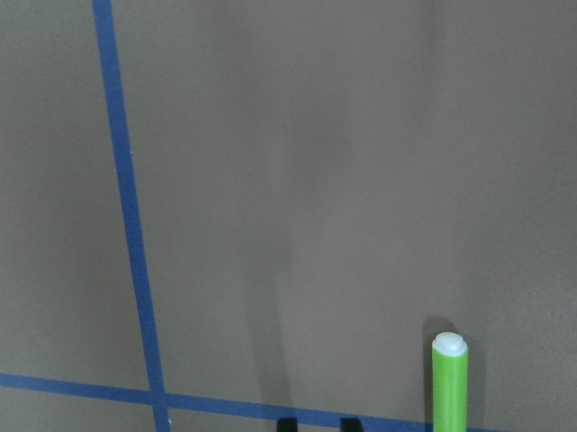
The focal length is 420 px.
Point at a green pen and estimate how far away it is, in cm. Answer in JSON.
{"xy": [448, 387], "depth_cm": 20.1}
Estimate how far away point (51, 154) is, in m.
0.230
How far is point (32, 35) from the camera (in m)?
0.215
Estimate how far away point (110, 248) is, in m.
0.238
